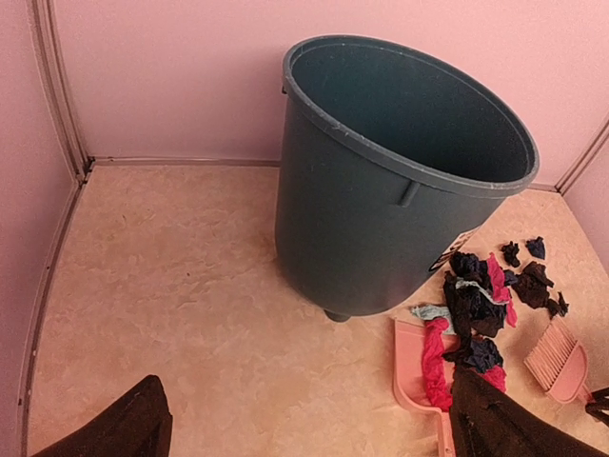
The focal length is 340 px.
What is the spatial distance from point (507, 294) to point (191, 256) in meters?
0.467

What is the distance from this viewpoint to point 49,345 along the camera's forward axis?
1.030ft

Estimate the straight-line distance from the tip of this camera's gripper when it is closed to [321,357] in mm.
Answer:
307

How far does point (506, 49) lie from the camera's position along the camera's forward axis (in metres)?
0.452

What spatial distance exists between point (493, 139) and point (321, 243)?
0.727ft

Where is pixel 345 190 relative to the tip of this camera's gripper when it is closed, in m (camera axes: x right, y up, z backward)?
(0.027, 0.078, -0.144)

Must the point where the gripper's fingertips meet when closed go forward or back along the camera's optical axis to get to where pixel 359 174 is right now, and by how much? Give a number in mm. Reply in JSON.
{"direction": "forward", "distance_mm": 126}

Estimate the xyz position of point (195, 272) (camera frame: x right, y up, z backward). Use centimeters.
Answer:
(-14.5, -5.7, -42.4)

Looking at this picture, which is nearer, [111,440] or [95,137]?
[111,440]

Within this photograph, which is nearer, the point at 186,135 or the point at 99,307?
the point at 99,307

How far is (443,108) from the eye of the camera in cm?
36.8

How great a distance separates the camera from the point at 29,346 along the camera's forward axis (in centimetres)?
33.7

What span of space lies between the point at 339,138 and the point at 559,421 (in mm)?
533

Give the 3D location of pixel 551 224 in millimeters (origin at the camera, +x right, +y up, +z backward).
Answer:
(580, 11, -647)

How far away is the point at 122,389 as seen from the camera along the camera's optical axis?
0.309 meters

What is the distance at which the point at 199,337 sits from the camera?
370 millimetres

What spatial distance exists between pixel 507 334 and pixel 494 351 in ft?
0.261

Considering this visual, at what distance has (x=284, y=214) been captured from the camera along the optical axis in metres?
0.335

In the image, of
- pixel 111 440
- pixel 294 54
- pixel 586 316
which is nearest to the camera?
pixel 111 440

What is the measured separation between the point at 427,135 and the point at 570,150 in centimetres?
60.3

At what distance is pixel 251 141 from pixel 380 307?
1.179 ft

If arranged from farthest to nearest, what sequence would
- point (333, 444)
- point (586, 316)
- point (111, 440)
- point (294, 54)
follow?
point (586, 316) > point (333, 444) > point (294, 54) > point (111, 440)

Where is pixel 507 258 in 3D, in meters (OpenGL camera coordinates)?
(0.368, -0.054, -0.536)

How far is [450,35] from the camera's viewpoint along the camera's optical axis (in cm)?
43.4

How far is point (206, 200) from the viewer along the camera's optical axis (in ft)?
1.652

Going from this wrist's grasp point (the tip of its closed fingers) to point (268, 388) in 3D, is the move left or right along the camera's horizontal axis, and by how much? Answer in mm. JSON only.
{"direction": "left", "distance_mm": 43}
